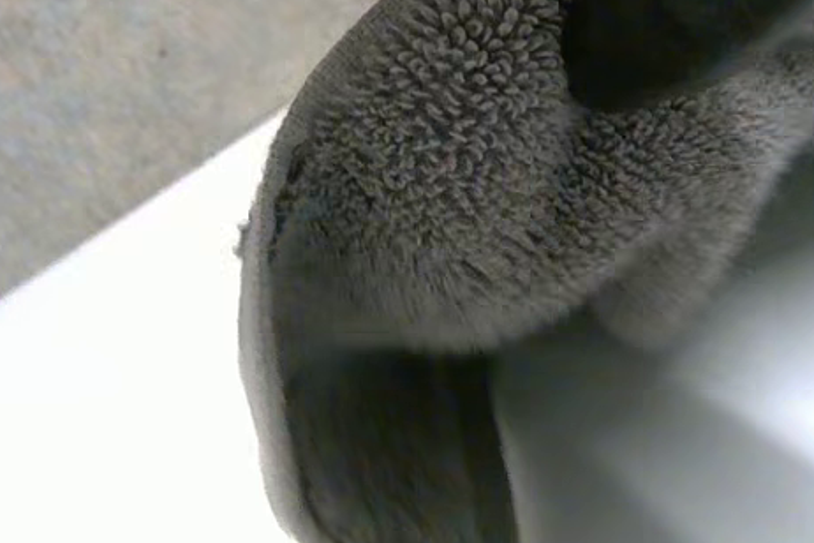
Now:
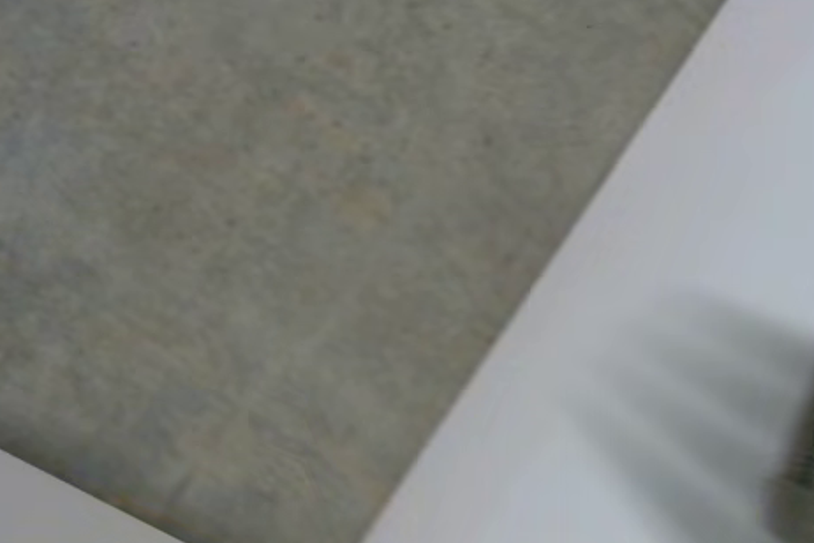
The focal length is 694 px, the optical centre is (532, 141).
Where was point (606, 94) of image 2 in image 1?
[292, 51]
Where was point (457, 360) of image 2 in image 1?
[61, 232]
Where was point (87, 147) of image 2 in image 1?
out of view
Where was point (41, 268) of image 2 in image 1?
out of view
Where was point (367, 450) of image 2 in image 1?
out of view
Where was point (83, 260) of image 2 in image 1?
out of view
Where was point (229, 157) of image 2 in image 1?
out of view
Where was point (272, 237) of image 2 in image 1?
out of view
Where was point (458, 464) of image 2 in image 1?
[12, 317]
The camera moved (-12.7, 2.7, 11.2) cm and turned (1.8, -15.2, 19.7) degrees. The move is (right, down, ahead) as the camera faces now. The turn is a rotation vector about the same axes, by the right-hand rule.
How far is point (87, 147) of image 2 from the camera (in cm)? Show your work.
Match in image 1: out of view, so can't triangulate
Depth ≈ 47.0 cm
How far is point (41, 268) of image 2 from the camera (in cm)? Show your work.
Match in image 1: out of view, so can't triangulate
Depth ≈ 46.2 cm
